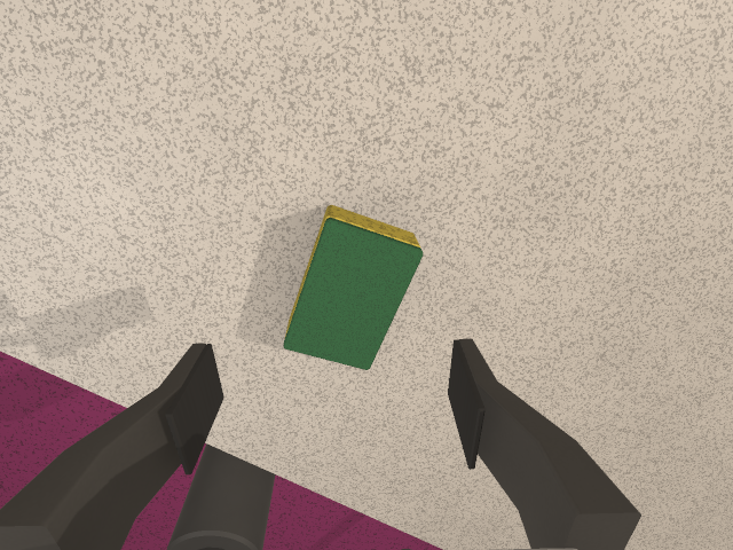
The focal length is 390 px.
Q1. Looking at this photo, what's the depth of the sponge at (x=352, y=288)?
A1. 0.236 meters

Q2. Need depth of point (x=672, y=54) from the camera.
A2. 0.220 meters

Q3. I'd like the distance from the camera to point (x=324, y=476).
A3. 0.358 meters

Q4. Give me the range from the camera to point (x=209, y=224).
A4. 0.247 meters

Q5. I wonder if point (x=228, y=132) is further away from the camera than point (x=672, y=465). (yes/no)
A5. no

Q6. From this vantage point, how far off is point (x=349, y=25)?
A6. 0.205 meters

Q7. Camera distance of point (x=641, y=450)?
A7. 0.369 meters

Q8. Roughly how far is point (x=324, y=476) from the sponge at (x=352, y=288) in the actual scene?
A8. 0.218 meters

